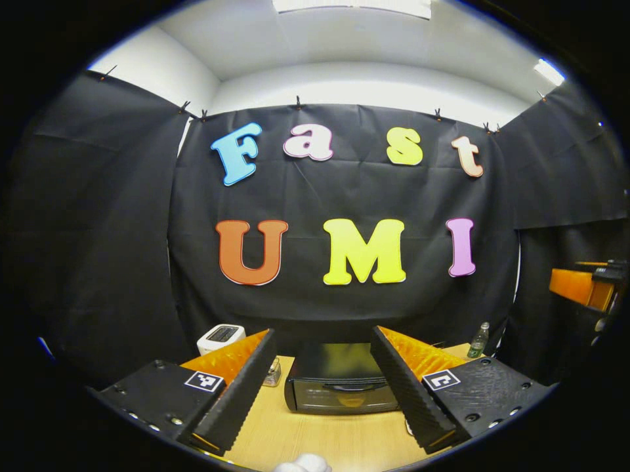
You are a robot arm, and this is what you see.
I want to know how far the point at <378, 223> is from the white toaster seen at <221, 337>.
72.4 centimetres.
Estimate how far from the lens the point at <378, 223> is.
77.7 centimetres.
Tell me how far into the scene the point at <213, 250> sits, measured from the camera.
77.2 centimetres.
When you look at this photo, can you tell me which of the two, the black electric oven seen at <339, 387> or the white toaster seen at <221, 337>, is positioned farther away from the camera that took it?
The white toaster.
